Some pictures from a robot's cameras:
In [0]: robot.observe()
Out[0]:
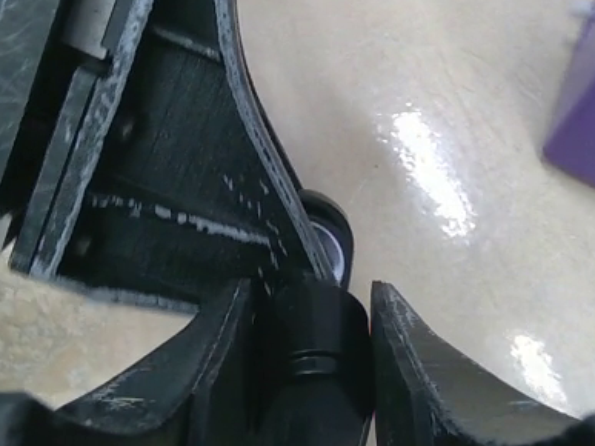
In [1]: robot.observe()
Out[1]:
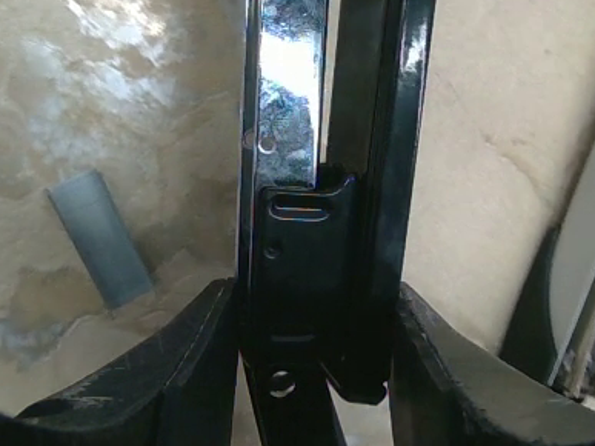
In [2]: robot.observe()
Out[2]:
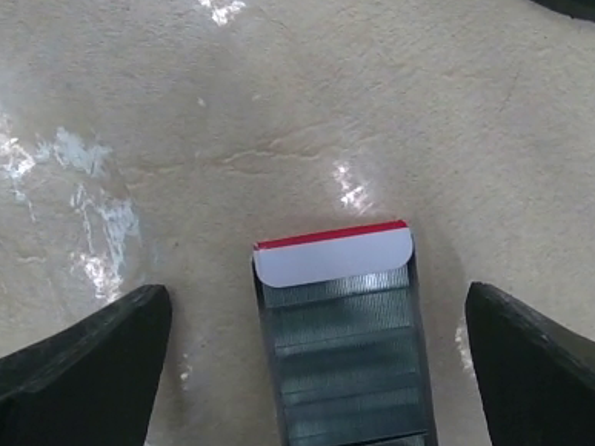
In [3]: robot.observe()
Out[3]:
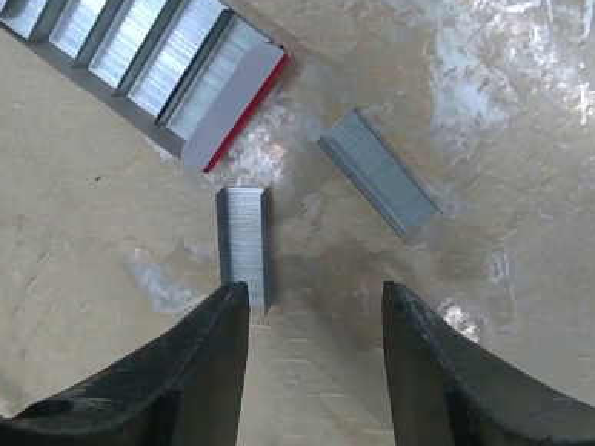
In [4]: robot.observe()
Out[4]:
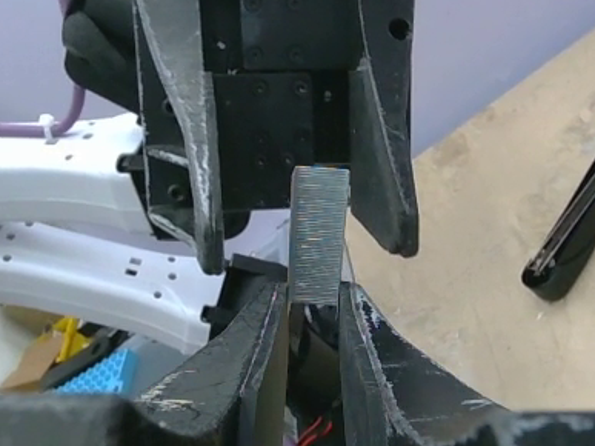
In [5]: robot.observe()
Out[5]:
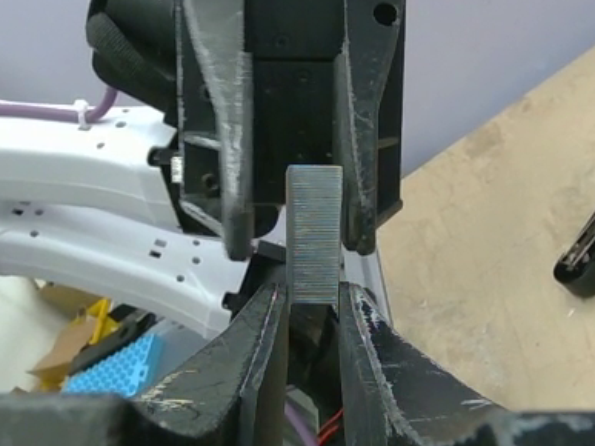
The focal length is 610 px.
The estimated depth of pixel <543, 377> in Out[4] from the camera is 16 inches.
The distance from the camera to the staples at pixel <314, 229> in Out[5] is 5 inches.
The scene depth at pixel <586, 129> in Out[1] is 9 inches.
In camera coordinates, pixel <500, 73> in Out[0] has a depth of 11 inches.
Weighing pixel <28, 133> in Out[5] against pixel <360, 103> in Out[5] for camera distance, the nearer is pixel <360, 103> in Out[5].
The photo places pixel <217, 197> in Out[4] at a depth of 6 inches.
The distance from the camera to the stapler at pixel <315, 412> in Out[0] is 5 inches.
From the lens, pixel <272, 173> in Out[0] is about 6 inches away.
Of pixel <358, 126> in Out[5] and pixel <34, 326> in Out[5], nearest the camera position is pixel <358, 126> in Out[5].
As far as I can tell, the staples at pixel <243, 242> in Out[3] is 7 inches from the camera.
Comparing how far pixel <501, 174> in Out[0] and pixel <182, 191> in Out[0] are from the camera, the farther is pixel <501, 174> in Out[0].
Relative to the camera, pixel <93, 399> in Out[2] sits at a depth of 4 inches.
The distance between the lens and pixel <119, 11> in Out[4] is 11 inches.
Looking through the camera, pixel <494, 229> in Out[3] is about 6 inches away.
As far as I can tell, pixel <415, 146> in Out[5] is 28 inches from the camera.
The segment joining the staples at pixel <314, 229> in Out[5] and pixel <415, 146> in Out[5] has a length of 23 inches.
